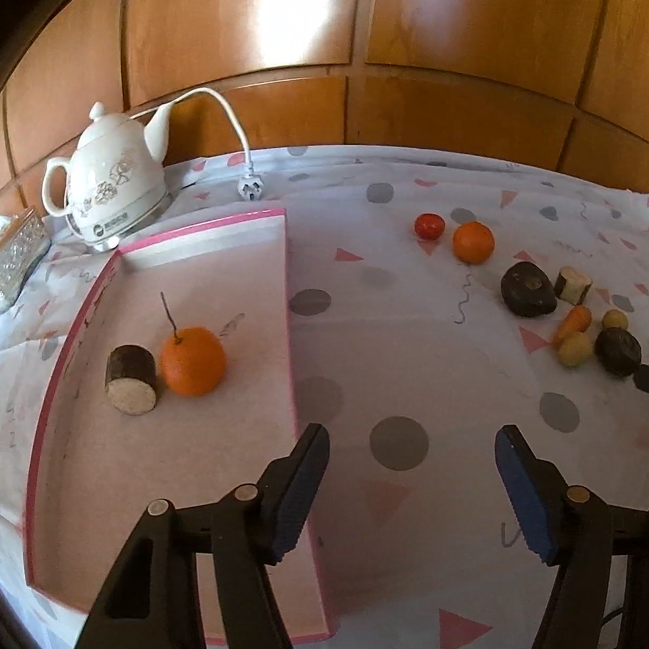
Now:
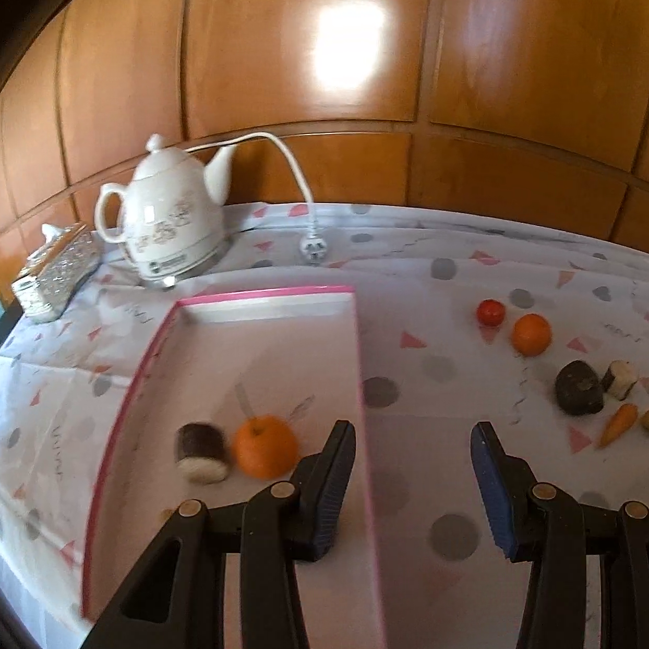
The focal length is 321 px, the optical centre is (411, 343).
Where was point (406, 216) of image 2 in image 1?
[343, 154]
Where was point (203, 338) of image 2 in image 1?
[141, 282]
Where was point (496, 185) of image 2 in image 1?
[435, 120]
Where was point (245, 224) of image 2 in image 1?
[185, 180]
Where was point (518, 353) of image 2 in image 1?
[460, 262]
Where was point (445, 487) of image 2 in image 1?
[384, 389]
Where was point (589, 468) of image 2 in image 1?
[549, 369]
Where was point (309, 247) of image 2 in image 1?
[245, 187]
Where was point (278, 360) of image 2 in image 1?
[211, 287]
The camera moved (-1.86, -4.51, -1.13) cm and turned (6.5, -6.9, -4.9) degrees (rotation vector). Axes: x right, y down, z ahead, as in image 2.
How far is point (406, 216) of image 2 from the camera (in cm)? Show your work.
In image 1: (343, 154)
Lens distortion: too large to triangulate
Estimated depth ≈ 44.6 cm
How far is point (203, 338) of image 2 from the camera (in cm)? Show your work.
In image 1: (141, 282)
Lens distortion: too large to triangulate
Estimated depth ≈ 25.6 cm
